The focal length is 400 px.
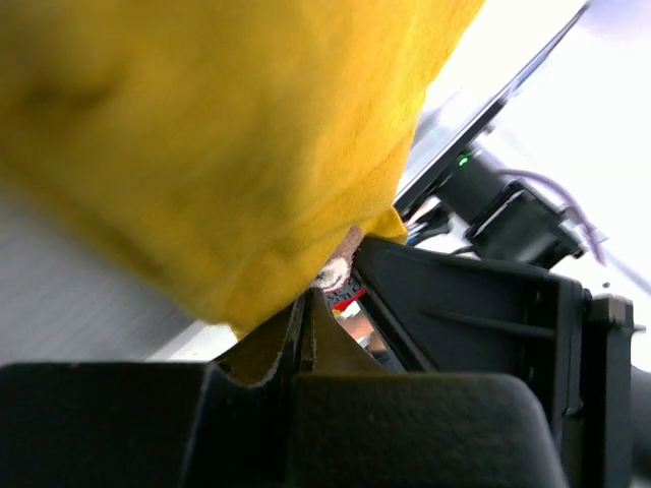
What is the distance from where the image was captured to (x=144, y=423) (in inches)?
1.23

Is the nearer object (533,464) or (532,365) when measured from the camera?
(533,464)

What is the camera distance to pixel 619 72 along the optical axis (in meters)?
0.519

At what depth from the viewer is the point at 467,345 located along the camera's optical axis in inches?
5.91

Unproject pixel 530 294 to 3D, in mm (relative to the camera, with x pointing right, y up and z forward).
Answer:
(82, -19, 158)

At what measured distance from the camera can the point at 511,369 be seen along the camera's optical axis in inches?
5.88

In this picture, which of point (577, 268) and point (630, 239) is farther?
point (630, 239)

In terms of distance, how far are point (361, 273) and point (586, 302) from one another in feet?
0.279

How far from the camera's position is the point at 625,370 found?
140 mm

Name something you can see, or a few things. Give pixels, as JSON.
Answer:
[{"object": "yellow sock", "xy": [203, 131]}]

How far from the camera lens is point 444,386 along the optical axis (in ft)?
0.109

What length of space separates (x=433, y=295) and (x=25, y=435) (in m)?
0.141

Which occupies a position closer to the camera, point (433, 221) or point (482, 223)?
point (482, 223)

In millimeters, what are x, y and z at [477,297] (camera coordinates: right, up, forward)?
(60, -20, 156)

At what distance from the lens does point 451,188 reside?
1.385 feet

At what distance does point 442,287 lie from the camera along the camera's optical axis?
0.512 feet

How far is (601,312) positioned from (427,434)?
143 millimetres

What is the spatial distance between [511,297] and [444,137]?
0.725ft
